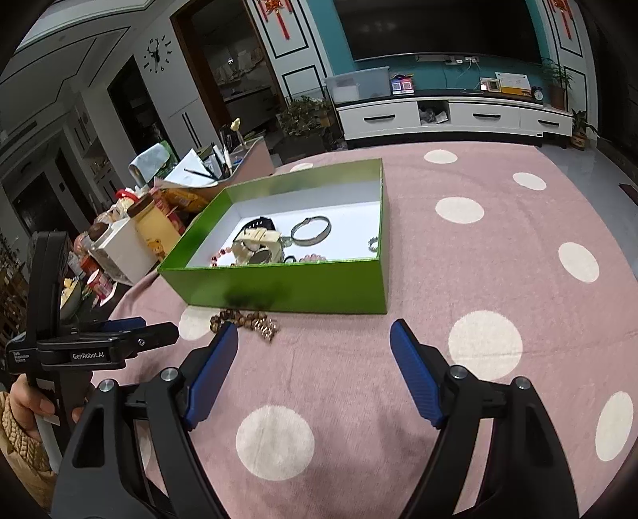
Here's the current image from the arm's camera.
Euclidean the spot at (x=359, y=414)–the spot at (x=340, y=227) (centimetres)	24.6
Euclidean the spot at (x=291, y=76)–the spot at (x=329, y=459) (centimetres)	236.3
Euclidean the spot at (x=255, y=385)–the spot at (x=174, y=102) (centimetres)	314.9
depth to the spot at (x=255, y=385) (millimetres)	205
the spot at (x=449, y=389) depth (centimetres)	6.7
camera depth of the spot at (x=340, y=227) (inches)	13.5
